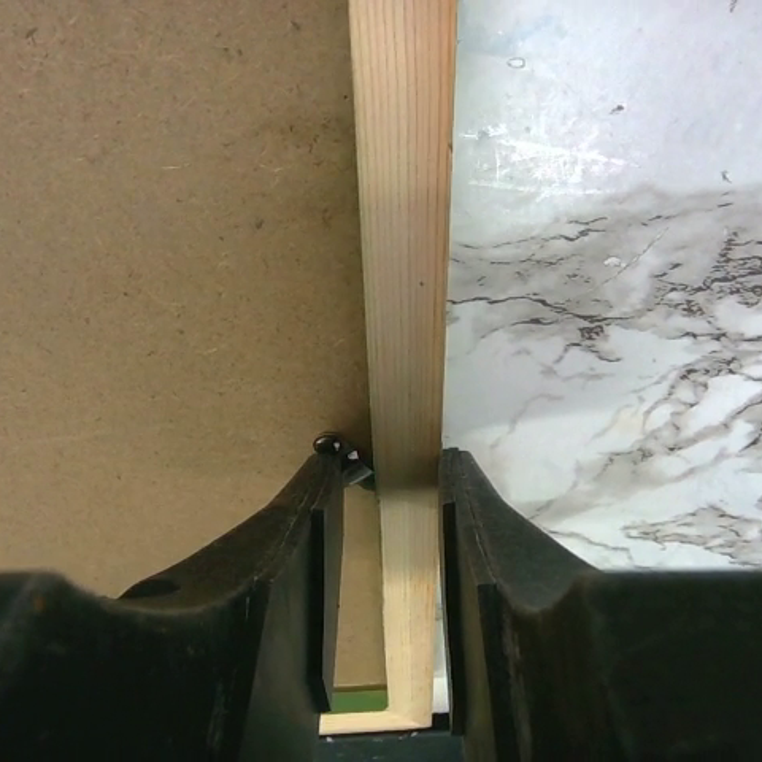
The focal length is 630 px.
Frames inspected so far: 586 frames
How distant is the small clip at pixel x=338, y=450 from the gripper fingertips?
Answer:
Close to 0.5 inches.
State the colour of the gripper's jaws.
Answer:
The gripper's jaws are black.
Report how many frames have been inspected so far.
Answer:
So far, 586 frames have been inspected.
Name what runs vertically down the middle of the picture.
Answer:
A strip of wood.
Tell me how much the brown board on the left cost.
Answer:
Can't tell from the photo.
